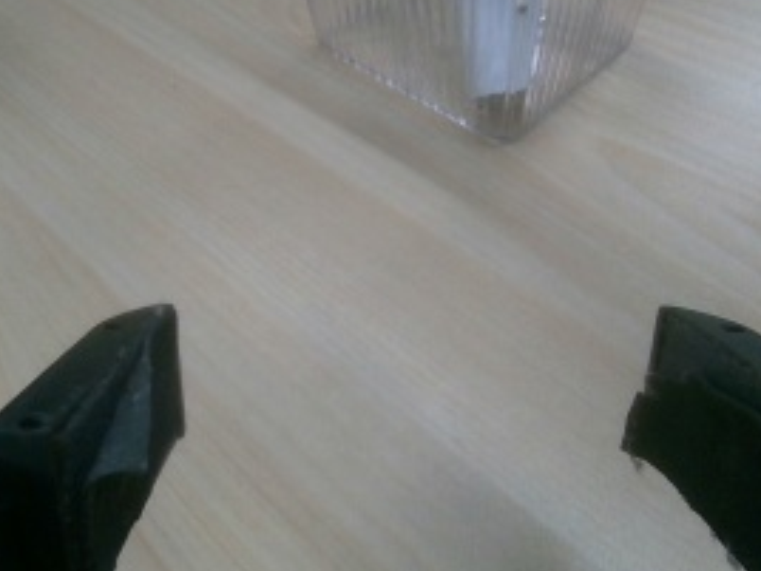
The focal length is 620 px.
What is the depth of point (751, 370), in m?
0.076
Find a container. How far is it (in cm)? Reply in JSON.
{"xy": [481, 32], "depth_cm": 18.2}
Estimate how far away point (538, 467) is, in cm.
15.2
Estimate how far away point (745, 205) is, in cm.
18.8
